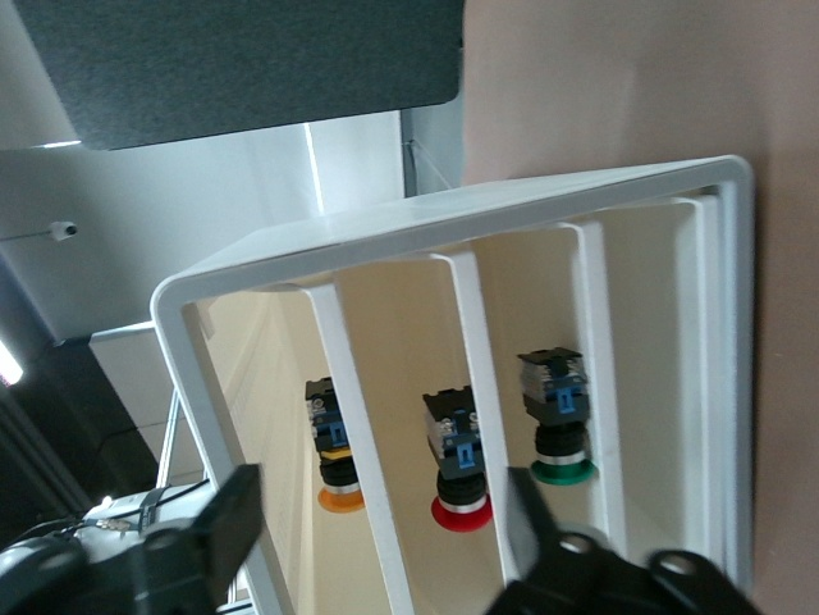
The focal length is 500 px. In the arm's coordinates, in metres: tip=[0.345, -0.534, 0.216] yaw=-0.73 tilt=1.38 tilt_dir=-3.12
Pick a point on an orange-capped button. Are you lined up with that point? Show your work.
Orange-capped button: pixel (337, 464)
Spot straight below the gripper: right of the picture
Gap right in the picture ≈ -0.076 m
Gap up in the picture ≈ -0.112 m
Picture right, in the arm's axes = (cos(yaw), sin(yaw)) = (cos(-0.73), sin(-0.73)) = (0.745, -0.667)
Picture up, in the arm's axes = (-sin(yaw), cos(yaw)) = (0.667, 0.745)
Move = gap right × picture right + gap up × picture up = -0.076 × (0.745, -0.667) + (-0.112) × (0.667, 0.745) = (-0.131, -0.033) m
Goal = tip + move = (0.345, -0.534) + (-0.131, -0.033) = (0.214, -0.567) m
Length of the move = √((-0.131)² + (-0.033)²) = 0.135 m
Lined up (within 0.02 m)? 0.135 ≥ 0.02, so no
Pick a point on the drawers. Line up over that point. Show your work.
Drawers: pixel (352, 385)
Spot straight below the gripper: right of the picture
Gap right in the picture ≈ -0.071 m
Gap up in the picture ≈ -0.031 m
Picture right, in the arm's axes = (cos(yaw), sin(yaw)) = (cos(-0.73), sin(-0.73)) = (0.745, -0.667)
Picture up, in the arm's axes = (-sin(yaw), cos(yaw)) = (0.667, 0.745)
Move = gap right × picture right + gap up × picture up = -0.071 × (0.745, -0.667) + (-0.031) × (0.667, 0.745) = (-0.074, 0.024) m
Goal = tip + move = (0.345, -0.534) + (-0.074, 0.024) = (0.271, -0.510) m
Length of the move = √((-0.074)² + 0.024²) = 0.078 m
Lined up before moving (within 0.02 m)? 0.078 ≥ 0.02, so no
